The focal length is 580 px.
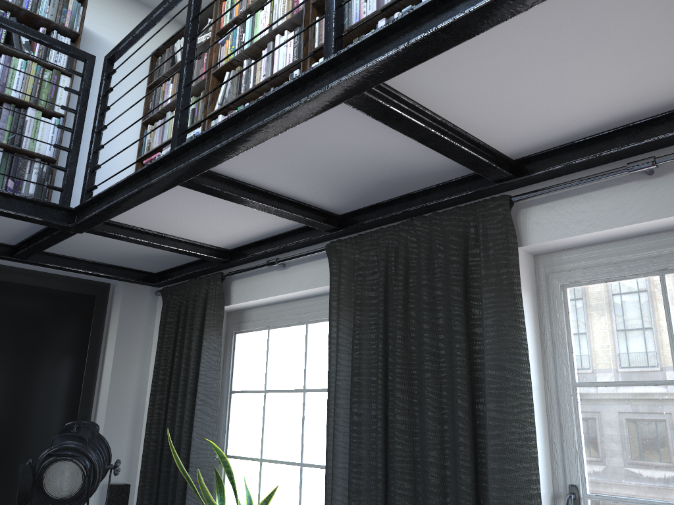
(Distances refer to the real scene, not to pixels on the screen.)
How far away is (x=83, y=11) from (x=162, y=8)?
4.82 feet

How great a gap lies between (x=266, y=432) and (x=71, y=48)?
86.3 inches

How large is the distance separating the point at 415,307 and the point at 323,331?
0.80 metres

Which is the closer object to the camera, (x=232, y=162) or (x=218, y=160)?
(x=218, y=160)

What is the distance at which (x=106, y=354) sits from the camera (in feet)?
12.3

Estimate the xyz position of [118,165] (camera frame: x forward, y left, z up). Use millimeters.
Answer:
(3958, 1485, 433)

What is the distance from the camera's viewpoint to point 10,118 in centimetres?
328

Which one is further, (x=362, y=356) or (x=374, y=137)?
(x=362, y=356)

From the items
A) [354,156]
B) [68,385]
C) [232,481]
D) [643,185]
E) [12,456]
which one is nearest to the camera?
[643,185]

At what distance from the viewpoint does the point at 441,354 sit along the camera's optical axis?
2.10 meters

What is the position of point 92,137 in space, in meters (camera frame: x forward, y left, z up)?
(2.84, 1.19, 0.45)

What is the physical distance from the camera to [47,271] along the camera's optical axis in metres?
3.59

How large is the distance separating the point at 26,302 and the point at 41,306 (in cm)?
8

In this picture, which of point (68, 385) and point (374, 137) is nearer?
point (374, 137)

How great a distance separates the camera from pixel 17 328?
11.2 ft

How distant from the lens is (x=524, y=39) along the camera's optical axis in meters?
1.42

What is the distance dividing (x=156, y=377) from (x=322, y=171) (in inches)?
77.9

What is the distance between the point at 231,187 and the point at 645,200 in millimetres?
1471

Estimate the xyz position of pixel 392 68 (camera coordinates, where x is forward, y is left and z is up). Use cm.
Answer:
(142, -14, 39)

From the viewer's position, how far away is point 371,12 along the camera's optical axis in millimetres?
2575

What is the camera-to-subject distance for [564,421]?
194 centimetres

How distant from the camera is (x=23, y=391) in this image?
11.1 ft

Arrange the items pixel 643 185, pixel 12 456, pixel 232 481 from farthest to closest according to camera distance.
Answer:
pixel 12 456, pixel 232 481, pixel 643 185
